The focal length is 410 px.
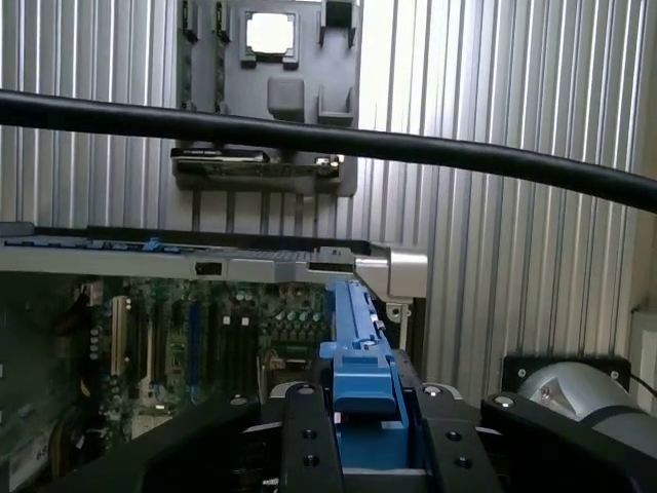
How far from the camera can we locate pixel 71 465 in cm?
39.8

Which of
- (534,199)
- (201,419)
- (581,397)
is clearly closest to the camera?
(201,419)

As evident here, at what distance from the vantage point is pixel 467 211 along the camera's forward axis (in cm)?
48.2

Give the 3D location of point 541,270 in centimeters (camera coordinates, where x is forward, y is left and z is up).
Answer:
(49.4, -26.2, -2.4)

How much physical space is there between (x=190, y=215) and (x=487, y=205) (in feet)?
1.148

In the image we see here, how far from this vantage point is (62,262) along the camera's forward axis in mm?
297

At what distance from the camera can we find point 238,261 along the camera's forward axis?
30.5cm

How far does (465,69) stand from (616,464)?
480mm

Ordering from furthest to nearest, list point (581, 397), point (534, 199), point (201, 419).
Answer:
point (534, 199)
point (581, 397)
point (201, 419)

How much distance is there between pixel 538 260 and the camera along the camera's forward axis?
49.0cm

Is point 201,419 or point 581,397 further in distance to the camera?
point 581,397

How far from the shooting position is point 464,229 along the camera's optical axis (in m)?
0.483

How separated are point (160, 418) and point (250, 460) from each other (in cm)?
42.0

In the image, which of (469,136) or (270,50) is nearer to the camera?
(270,50)

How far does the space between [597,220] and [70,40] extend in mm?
652

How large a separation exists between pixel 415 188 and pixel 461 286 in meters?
0.131

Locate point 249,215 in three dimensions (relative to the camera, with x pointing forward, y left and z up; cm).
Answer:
(46.8, 9.0, 4.1)

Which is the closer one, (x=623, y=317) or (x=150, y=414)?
(x=150, y=414)

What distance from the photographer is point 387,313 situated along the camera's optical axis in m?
0.317

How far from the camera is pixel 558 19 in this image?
1.564 feet

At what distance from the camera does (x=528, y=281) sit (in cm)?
49.1

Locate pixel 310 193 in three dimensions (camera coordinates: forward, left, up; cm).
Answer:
(47.1, 2.1, 6.7)

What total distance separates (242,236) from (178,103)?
0.158 metres
